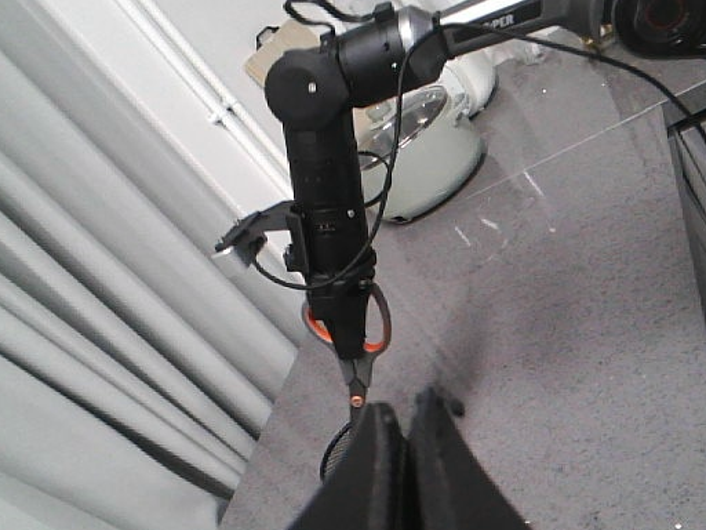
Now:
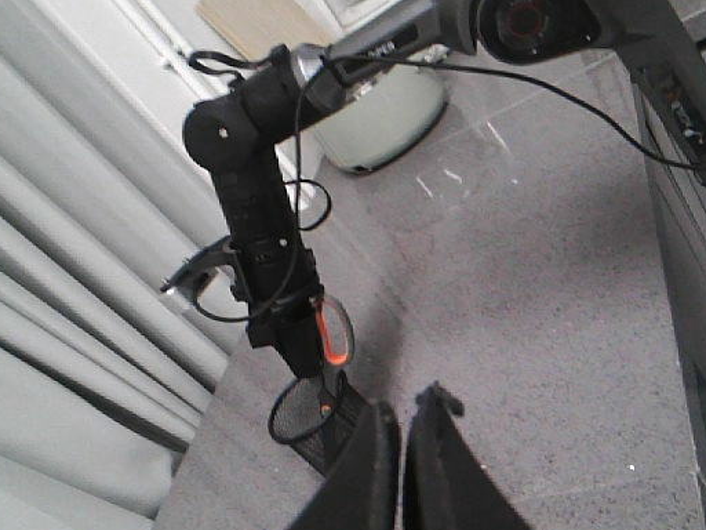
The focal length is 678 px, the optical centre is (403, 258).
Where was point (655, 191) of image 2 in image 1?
[696, 245]
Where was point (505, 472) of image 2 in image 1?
[549, 528]
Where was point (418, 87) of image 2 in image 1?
[456, 139]
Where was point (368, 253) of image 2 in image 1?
[408, 302]
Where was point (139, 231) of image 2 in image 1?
[189, 280]
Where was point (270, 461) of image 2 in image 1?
hidden
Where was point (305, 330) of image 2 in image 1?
moved
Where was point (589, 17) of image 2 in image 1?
moved
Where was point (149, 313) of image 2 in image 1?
[197, 360]
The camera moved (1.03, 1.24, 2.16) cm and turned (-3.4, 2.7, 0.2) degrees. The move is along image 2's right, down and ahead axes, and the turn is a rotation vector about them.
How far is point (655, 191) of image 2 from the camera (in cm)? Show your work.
In image 1: (696, 245)
Lens distortion: small
Corrected for the turn = (696, 245) rotated by (3.4, -2.7, -0.2) degrees = (659, 204)
Disparity in y = 204 - 191 = 13 px
Pixels from centre = 204 - 258 = -54 px
Depth = (focal length * move down - pixels from centre * move ahead) / disparity = (678 * 1.24 - (-54) * 2.16) / 13 = (840.72 - (-116.64)) / 13 = 957.36 / 13 = 73.6 cm
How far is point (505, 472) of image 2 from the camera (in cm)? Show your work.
In image 1: (549, 528)
Lens distortion: small
Corrected for the turn = (549, 528) rotated by (3.4, -2.7, -0.2) degrees = (514, 480)
Disparity in x = 514 - 505 = 9 px, too small to triangulate
Estimated depth: about 56.9 cm
